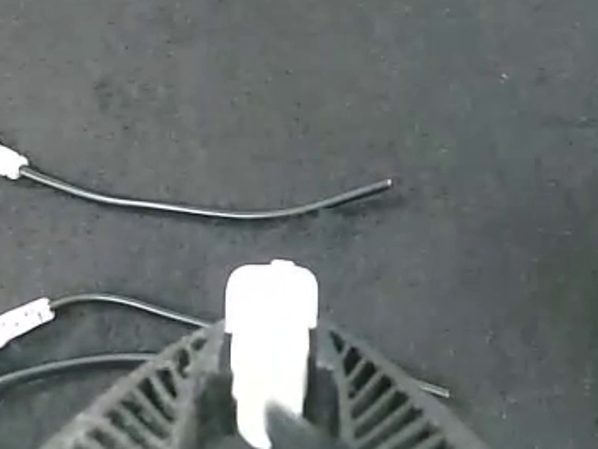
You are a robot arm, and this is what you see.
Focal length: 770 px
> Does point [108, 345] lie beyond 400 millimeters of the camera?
no
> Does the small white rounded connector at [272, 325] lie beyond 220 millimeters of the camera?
no
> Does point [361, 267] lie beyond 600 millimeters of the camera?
no
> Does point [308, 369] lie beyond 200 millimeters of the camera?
no
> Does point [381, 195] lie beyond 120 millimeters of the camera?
yes
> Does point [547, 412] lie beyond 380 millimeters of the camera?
no
